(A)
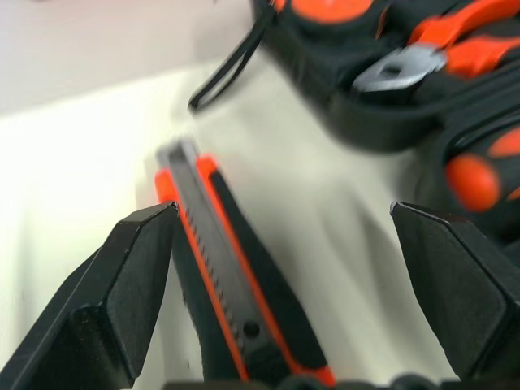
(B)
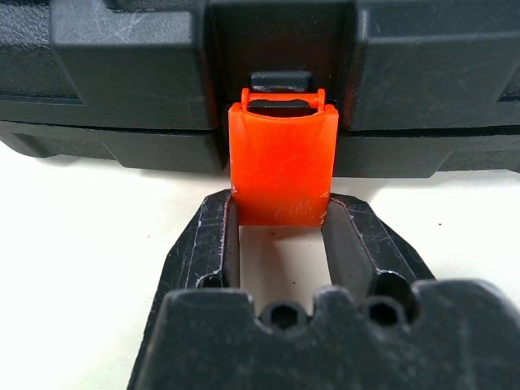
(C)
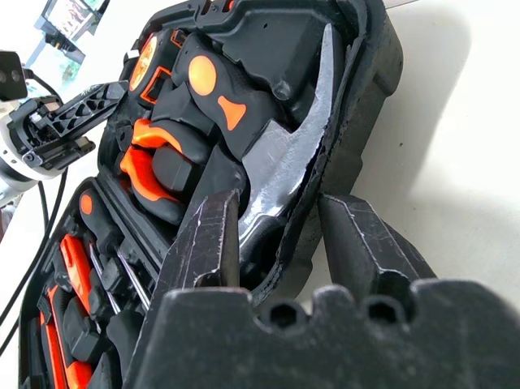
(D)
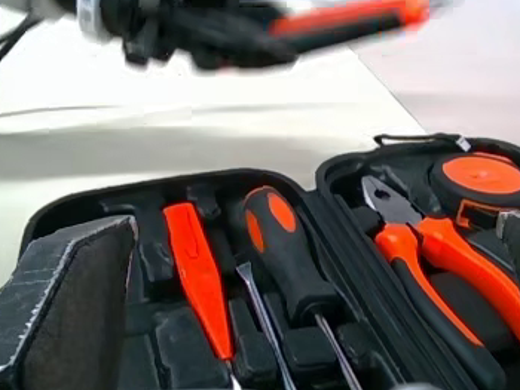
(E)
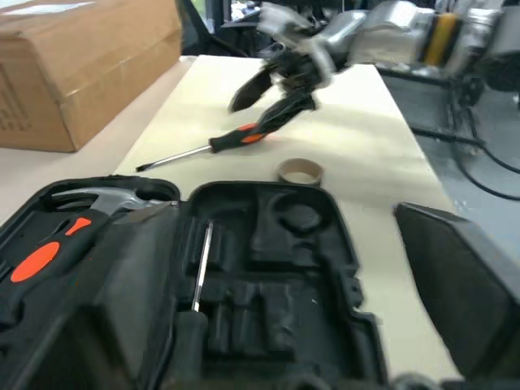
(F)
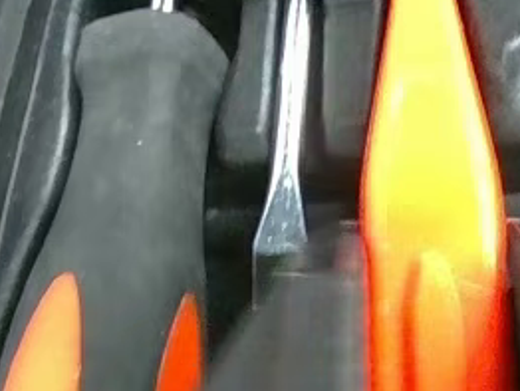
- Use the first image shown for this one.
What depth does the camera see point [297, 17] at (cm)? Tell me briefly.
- It's about 17.0 cm away.
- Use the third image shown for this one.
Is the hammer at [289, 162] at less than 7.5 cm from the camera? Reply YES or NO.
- NO
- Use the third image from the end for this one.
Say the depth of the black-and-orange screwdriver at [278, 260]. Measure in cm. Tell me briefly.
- The black-and-orange screwdriver at [278, 260] sits about 27.2 cm away.
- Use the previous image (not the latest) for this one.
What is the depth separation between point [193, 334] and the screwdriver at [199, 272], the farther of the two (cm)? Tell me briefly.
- Around 4.4 cm, I think.
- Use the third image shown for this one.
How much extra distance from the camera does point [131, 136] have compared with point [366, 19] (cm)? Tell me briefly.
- by 13.4 cm
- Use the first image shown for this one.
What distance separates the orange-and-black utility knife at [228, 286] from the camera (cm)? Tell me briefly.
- Estimated at 10.0 cm.
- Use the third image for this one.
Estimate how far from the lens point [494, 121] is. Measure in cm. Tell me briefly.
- Roughly 10.6 cm.
